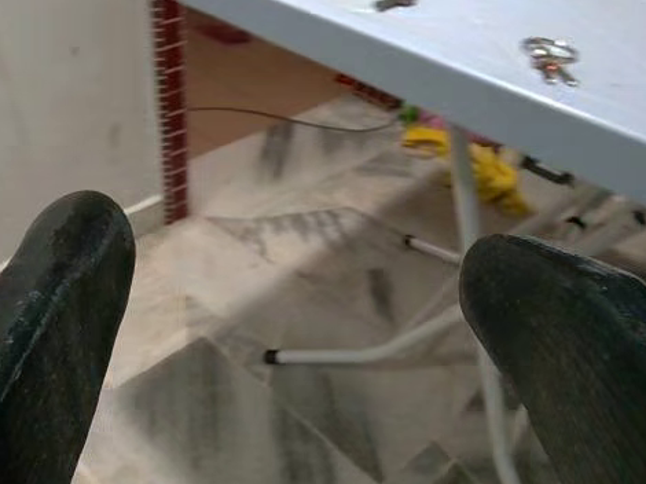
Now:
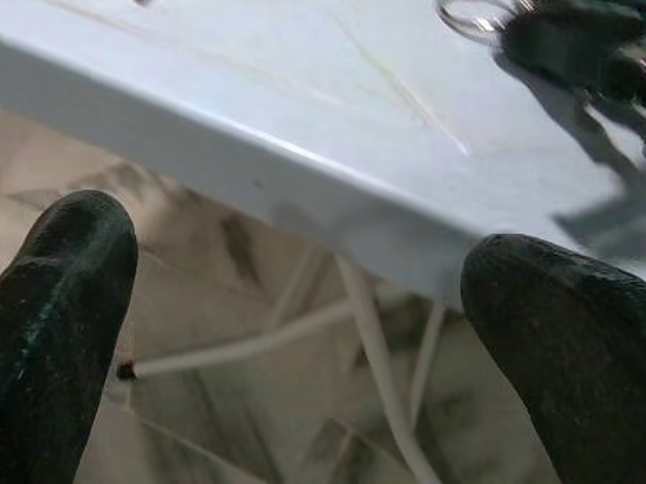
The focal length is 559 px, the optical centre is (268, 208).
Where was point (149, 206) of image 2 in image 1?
[311, 247]
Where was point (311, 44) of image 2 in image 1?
[461, 34]
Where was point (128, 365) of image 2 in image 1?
[274, 351]
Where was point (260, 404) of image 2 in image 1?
[375, 413]
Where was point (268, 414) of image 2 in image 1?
[380, 422]
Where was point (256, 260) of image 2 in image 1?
[392, 302]
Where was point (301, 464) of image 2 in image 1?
[402, 471]
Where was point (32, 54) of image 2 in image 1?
[331, 21]
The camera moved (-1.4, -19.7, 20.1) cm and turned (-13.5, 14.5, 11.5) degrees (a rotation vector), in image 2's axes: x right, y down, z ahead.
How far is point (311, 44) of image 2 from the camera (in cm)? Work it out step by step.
In image 1: (461, 34)
Lens distortion: small
With the camera's turn undone = (461, 34) rotated by (13.5, -14.5, -11.5) degrees = (272, -136)
Shift in y = -136 - 44 = -180 px
Pixels from centre = -136 - 208 = -344 px
Depth = (focal length * move down - pixels from centre * move ahead) / shift = (559 * (-19.7) - (-344) * 20.1) / (-180) = (-11012.3 - (-6914.4)) / (-180) = -4097.9 / (-180) = 22.8 cm
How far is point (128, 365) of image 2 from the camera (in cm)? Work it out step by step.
In image 1: (274, 351)
Lens distortion: small
With the camera's turn undone = (274, 351) rotated by (13.5, -14.5, -11.5) degrees = (148, 228)
Shift in y = 228 - 365 = -137 px
Pixels from centre = 228 - 208 = 20 px
Depth = (focal length * move down - pixels from centre * move ahead) / shift = (559 * (-19.7) - 20 * 20.1) / (-137) = (-11012.3 - 402) / (-137) = -11414.3 / (-137) = 83.3 cm
